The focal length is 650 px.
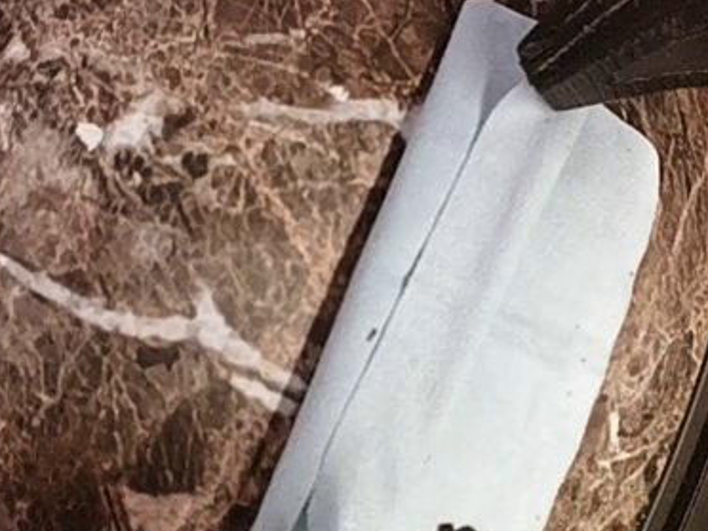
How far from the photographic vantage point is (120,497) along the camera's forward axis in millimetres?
122

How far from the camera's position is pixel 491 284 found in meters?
0.144

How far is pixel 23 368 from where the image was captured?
4.59 inches

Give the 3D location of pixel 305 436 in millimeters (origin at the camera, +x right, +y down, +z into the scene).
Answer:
(-10, 36, 133)

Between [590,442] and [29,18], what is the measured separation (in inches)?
6.70

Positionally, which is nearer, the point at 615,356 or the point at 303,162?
the point at 303,162

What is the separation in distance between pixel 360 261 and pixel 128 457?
2.51 inches

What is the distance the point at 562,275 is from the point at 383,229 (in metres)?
0.051

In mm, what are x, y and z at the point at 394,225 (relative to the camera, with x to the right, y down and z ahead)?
(9, -9, 140)

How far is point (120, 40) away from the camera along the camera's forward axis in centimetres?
12.6

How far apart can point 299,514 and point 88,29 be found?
0.111 m

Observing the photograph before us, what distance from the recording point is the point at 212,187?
132 millimetres

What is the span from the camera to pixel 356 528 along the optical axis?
133mm

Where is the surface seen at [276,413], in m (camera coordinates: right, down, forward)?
(-0.016, 0.031, 0.134)

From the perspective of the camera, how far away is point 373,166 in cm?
14.5

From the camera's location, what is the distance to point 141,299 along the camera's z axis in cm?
12.6

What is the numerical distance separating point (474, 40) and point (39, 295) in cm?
11.3

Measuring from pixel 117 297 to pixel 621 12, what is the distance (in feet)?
0.369

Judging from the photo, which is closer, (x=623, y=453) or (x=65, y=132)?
(x=65, y=132)

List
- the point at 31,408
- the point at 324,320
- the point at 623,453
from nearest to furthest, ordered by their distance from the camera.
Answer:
the point at 31,408
the point at 324,320
the point at 623,453

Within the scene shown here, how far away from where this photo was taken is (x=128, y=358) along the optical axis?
0.407ft

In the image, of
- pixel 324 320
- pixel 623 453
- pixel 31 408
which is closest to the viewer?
pixel 31 408

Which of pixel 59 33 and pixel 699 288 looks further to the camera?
pixel 699 288
